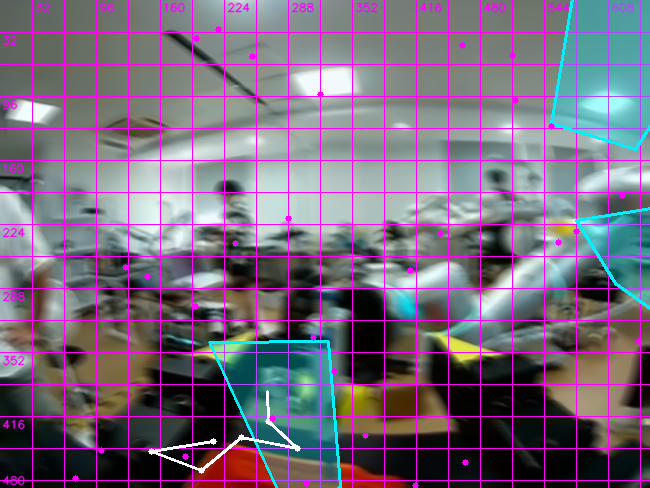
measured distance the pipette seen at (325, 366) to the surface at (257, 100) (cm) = 342
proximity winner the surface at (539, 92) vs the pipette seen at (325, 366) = pipette seen at (325, 366)
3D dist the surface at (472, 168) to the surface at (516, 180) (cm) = 90
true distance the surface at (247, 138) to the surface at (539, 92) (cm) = 424
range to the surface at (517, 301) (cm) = 38
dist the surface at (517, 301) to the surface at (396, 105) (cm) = 342
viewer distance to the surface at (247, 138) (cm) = 416
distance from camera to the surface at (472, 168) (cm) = 454
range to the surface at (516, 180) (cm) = 425
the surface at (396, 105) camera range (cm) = 320
